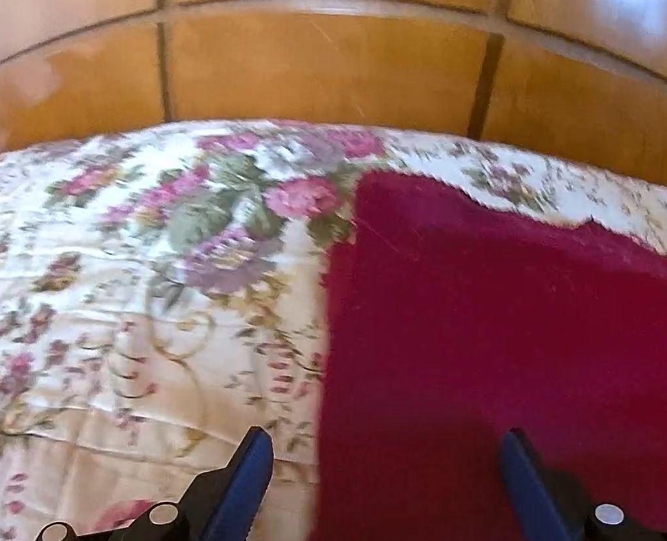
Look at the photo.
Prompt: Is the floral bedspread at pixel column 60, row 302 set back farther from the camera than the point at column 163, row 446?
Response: Yes.

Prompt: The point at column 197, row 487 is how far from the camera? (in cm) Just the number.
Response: 8.3

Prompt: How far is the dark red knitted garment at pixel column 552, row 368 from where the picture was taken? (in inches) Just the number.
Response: 5.6

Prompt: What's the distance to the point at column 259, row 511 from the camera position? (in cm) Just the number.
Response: 12.4

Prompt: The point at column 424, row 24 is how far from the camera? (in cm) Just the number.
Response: 39.5

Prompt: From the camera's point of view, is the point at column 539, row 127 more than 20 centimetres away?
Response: Yes.

